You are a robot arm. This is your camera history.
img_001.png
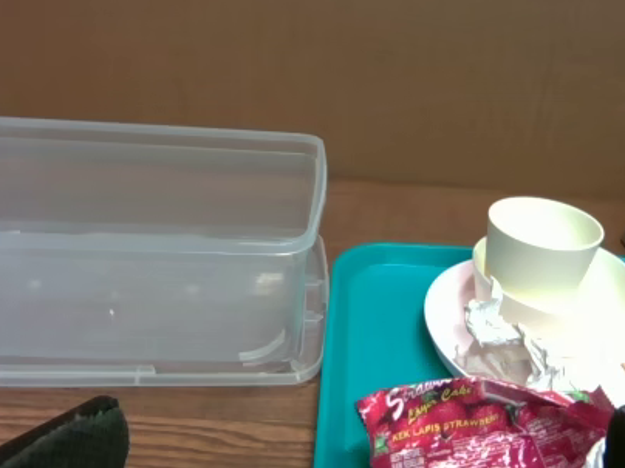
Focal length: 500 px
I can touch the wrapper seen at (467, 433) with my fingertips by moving 5 centimetres right, 13 centimetres down and 12 centimetres forward.
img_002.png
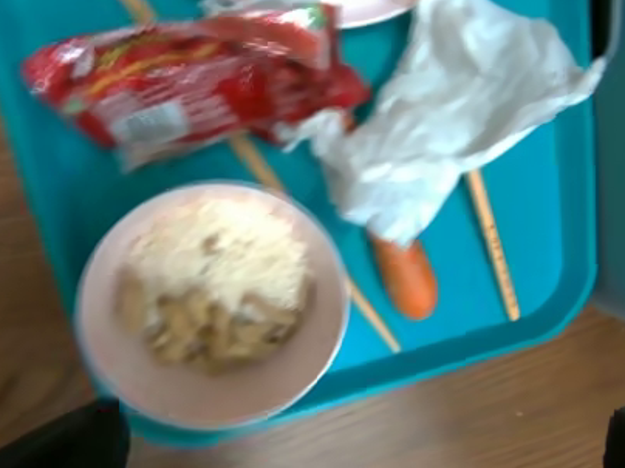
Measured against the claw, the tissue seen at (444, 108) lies right.
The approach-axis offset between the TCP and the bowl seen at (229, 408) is 12 centimetres.
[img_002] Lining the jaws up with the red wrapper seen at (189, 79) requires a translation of 8 centimetres left and 4 centimetres up.
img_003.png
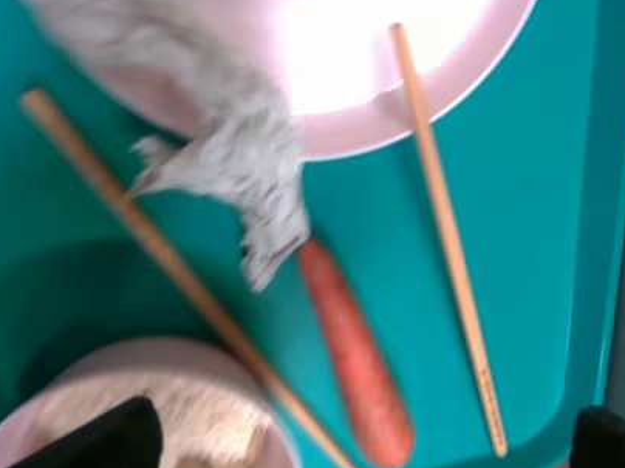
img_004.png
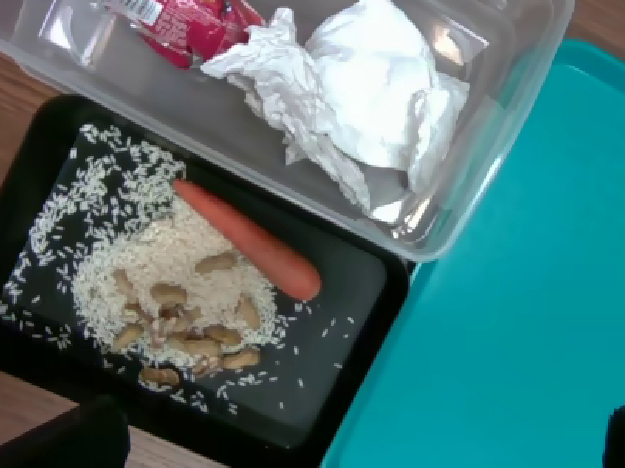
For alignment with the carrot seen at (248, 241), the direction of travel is left.
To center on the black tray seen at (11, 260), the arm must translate left.
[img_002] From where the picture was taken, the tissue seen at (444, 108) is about 21 centimetres away.
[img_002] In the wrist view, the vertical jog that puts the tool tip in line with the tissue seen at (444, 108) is 3 centimetres up.
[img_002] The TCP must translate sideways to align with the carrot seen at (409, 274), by 2 centimetres right.
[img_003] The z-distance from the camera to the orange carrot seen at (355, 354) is 22 centimetres.
